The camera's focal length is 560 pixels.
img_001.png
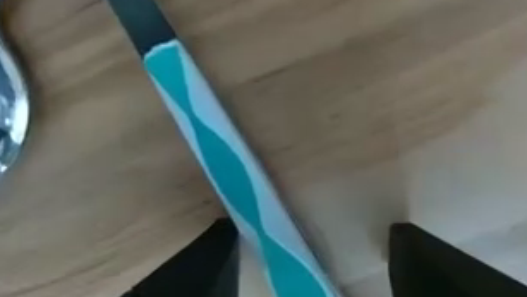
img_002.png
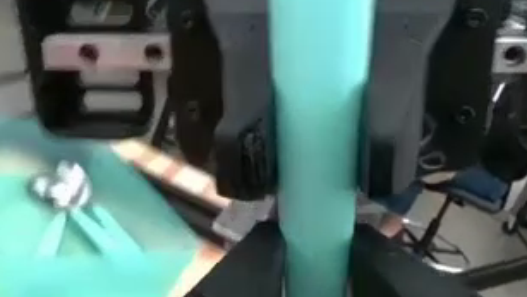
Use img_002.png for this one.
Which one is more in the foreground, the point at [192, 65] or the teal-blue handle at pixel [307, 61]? The teal-blue handle at pixel [307, 61]
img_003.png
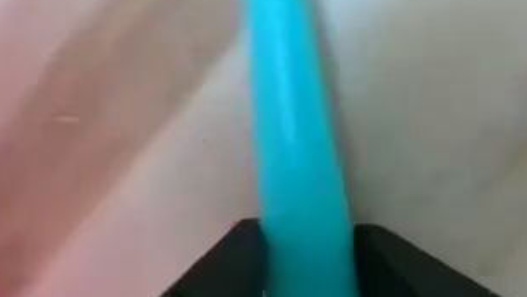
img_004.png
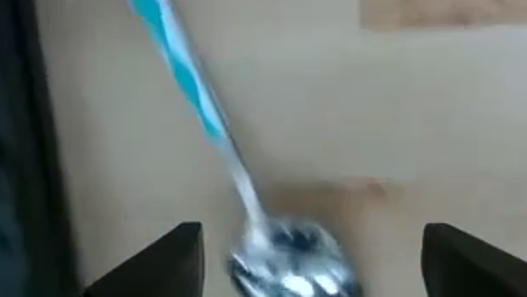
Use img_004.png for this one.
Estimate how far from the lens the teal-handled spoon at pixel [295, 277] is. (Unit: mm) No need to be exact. Roughly 171 millimeters
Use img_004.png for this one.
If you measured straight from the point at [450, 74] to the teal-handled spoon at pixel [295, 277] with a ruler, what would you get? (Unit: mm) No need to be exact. Roughly 75 millimeters
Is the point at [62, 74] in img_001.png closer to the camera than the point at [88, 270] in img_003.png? Yes
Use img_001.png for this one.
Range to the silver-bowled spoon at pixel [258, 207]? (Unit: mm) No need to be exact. Roughly 94 millimeters
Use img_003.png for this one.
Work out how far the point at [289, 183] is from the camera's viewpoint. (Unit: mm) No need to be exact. Roughly 97 millimeters
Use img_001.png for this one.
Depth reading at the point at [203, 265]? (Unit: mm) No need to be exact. Roughly 84 millimeters
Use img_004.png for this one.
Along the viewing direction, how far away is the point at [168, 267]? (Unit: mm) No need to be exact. Roughly 84 millimeters
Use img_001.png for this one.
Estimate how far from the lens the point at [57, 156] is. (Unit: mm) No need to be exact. Roughly 93 millimeters
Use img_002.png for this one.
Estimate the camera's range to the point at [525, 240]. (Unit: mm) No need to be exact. Roughly 4017 millimeters
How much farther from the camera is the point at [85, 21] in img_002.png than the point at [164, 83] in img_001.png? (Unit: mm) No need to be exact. 88 millimeters
